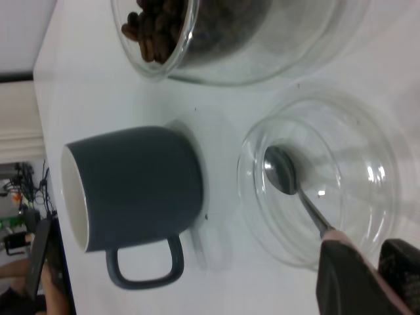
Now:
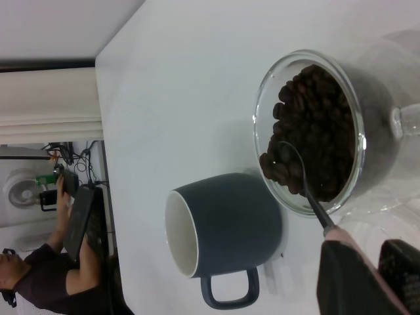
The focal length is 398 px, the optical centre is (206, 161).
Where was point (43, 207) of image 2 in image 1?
[8, 251]
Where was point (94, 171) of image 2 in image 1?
[51, 201]
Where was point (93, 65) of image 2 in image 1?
[32, 78]
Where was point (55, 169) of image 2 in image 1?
[20, 210]
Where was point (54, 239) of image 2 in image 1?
[19, 283]
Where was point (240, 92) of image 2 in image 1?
hidden
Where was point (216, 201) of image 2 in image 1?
[113, 150]
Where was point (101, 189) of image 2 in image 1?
[57, 218]
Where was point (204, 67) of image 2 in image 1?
[116, 28]
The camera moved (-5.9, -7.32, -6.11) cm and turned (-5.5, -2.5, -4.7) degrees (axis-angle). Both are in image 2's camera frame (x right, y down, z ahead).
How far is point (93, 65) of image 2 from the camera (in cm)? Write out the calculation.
Same point in image 1: (32, 78)
Lens distortion: small
With the camera's turn undone = (32, 78) rotated by (5.5, 2.5, 4.7) degrees = (57, 26)
Parallax in y = 26 − 65 = -39 px
Pixels from centre = 26 − 161 = -135 px
Depth = (focal length × move down − pixels from centre × move ahead) ÷ parallax = (398 × (-7.32) − (-135) × (-6.11)) ÷ (-39) = (-2913.36 − 824.85) ÷ (-39) = -3738.21 ÷ (-39) = 95.9 cm
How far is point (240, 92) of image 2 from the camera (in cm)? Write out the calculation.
Same point in image 1: hidden, so can't triangulate
Depth ≈ 40.2 cm
